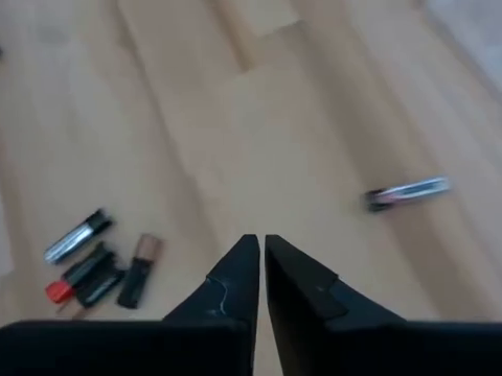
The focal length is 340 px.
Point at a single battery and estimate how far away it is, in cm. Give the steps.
Location: (408, 192)
Endpoints: (365, 203), (449, 185)
Size in the image = √((449 - 365)² + (203 - 185)²) = 86 px
Physical size ≈ 5.9 cm
Distance from the camera = focal length × physical size / size in the image = 340 × 5.9 / 86 = 23.3 cm
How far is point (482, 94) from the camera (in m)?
0.24
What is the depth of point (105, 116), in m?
0.27
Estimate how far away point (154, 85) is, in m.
0.27
